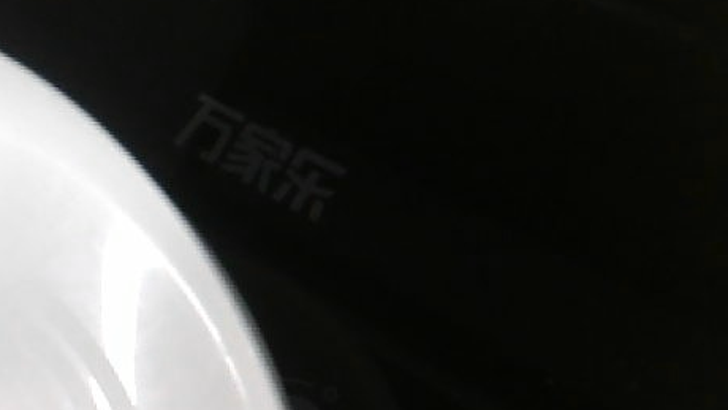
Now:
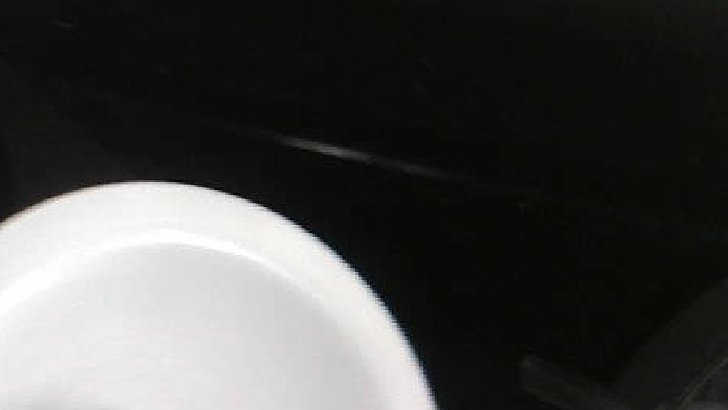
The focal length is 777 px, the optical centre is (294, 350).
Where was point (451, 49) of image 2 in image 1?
out of view
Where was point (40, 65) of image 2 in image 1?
out of view
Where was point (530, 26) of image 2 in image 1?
out of view
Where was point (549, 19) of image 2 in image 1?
out of view
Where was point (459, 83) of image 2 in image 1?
out of view
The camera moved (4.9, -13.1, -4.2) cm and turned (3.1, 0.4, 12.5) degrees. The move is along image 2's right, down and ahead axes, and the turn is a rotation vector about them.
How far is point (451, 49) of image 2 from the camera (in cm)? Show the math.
In image 1: out of view, so can't triangulate
Depth by eye ≈ 23.5 cm
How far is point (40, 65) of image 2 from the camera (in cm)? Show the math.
In image 1: out of view, so can't triangulate
Depth by eye ≈ 27.3 cm
